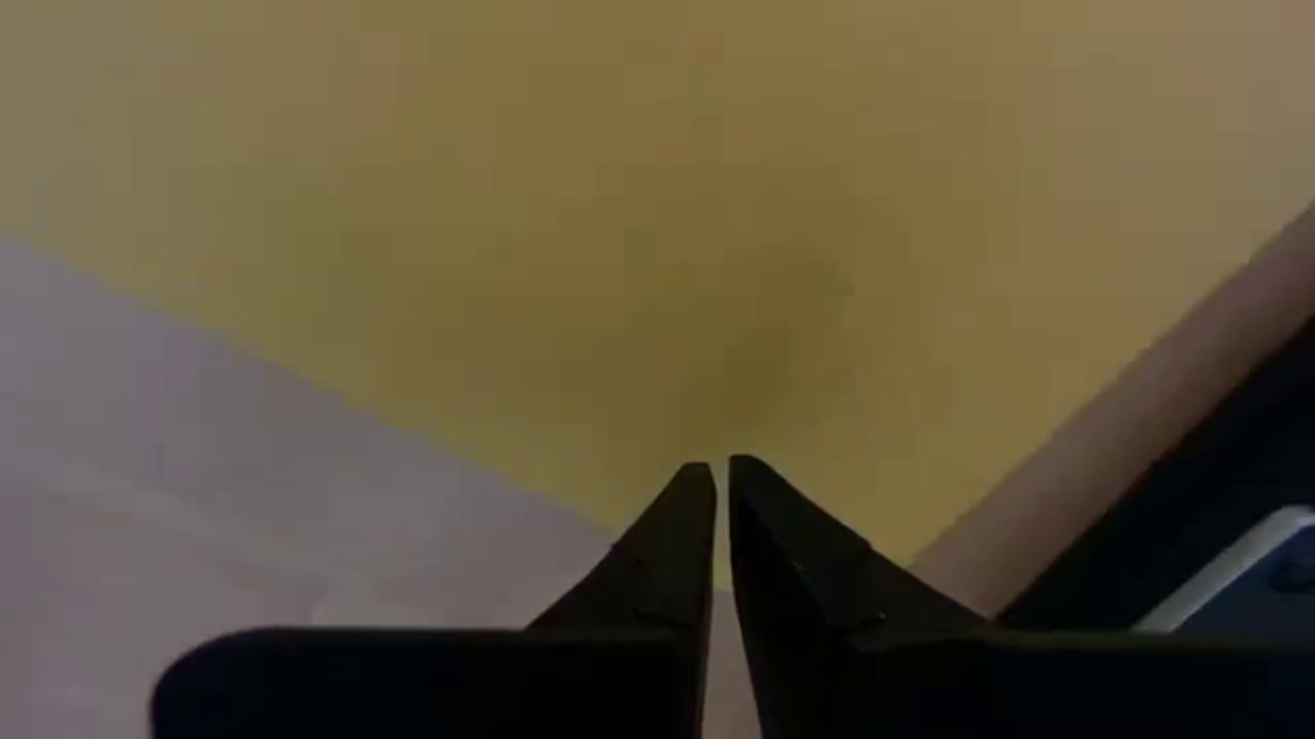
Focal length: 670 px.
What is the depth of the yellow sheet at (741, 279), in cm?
10.0
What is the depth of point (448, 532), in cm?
10.8
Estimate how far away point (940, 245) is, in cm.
10.1
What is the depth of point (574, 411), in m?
0.105
